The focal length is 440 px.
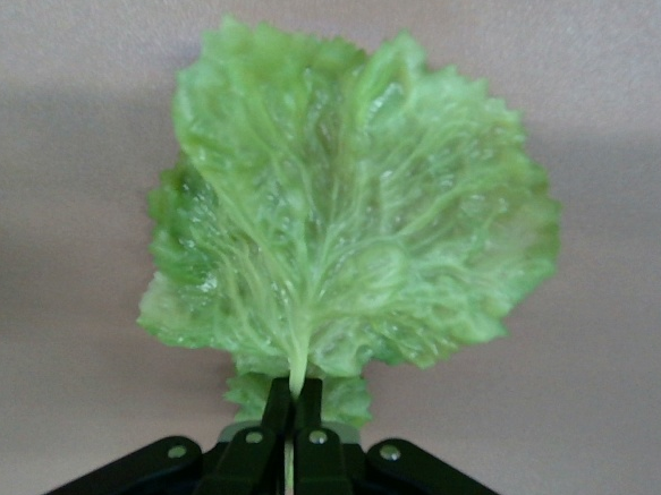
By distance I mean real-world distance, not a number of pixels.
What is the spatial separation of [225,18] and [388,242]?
0.257ft

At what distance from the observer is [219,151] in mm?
116

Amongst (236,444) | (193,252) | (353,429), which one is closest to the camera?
(236,444)

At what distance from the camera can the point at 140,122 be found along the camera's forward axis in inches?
5.21

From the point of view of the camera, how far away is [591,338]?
160mm

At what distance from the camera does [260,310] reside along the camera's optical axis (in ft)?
0.434

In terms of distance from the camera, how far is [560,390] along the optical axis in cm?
16.8

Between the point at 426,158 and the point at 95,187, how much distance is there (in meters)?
0.104

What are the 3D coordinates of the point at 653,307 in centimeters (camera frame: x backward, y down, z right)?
(-15.6, 2.1, 11.5)

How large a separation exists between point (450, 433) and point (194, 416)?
0.102m

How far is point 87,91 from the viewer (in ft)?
0.423

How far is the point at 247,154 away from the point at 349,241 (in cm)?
3.8

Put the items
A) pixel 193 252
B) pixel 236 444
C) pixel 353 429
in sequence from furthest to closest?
pixel 353 429
pixel 193 252
pixel 236 444

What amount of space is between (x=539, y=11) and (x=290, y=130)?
77 mm

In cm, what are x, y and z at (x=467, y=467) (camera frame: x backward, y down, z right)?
(-18.2, 9.2, 5.7)

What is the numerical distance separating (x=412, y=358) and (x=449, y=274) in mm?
30

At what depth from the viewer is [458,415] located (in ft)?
0.564

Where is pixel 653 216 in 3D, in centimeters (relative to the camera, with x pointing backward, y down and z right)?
(-14.4, -1.0, 10.6)

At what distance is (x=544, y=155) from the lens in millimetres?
136

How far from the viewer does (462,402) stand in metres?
0.170

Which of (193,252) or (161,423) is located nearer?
(193,252)
